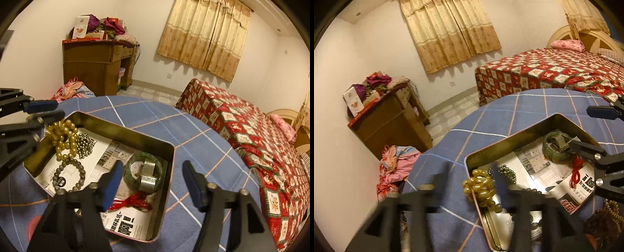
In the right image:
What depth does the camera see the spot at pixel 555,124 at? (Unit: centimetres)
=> It's 19.5 centimetres away.
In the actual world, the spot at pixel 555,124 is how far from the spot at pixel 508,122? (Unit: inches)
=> 4.7 inches or so.
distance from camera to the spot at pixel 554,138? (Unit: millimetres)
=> It's about 175 millimetres away.
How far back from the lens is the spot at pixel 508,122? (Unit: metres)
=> Depth: 0.285 metres.
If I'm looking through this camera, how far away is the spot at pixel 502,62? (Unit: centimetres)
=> Depth: 100.4 centimetres.
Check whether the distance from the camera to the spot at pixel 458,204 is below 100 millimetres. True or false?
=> False.
